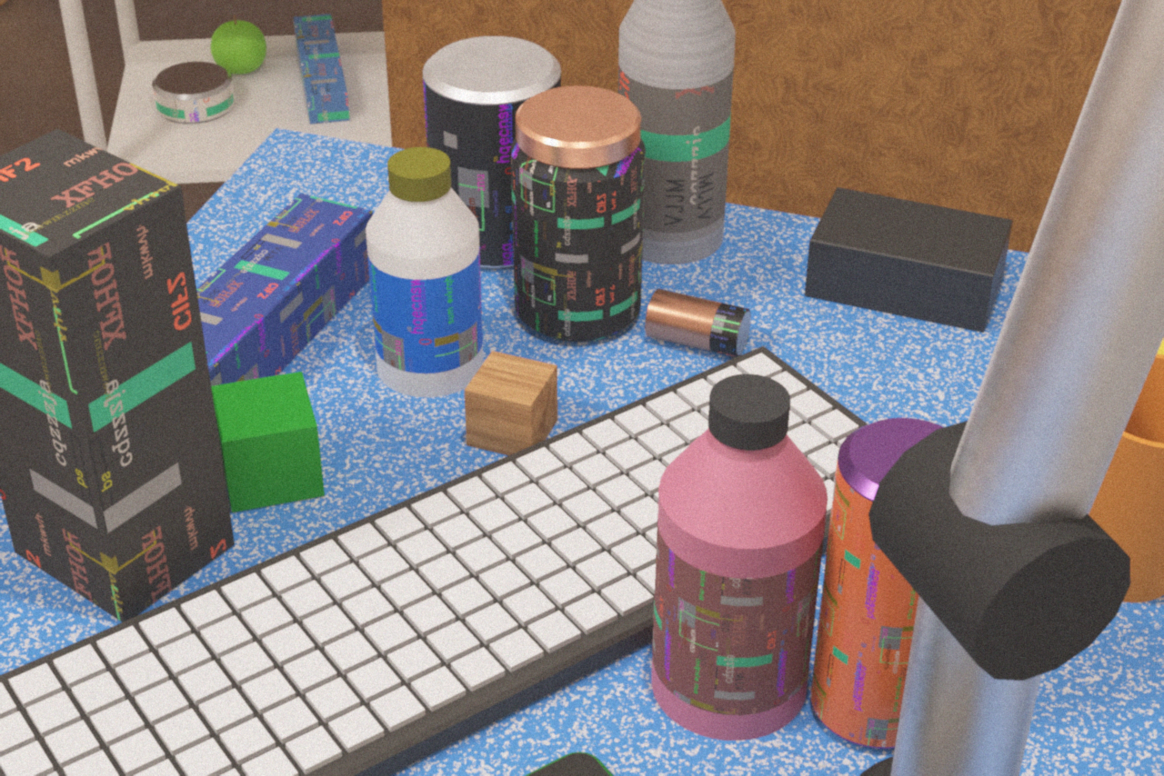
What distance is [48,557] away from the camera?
0.80 m

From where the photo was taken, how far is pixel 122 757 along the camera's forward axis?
70.5cm

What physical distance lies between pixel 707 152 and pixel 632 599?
0.30 meters

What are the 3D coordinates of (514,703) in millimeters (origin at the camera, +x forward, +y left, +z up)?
(742, 28, -129)

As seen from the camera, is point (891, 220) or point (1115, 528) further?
point (891, 220)

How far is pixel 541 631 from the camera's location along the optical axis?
761 millimetres

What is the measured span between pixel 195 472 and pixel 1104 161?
1.436 ft

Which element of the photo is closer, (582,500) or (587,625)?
(587,625)

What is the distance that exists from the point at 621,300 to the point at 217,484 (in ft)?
0.81

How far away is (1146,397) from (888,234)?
0.701ft

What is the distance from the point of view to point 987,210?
124.4 centimetres

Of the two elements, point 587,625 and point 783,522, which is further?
point 587,625

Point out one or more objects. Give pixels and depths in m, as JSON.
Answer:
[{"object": "battery", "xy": [697, 323], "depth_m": 0.935}, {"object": "cube", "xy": [510, 403], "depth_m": 0.860}]

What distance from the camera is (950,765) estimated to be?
2.001 feet

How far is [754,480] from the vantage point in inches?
26.41

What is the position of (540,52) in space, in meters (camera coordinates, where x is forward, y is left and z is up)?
(0.983, 0.022, 0.182)

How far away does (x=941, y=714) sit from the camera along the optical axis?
1.965ft

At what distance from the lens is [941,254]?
957 millimetres
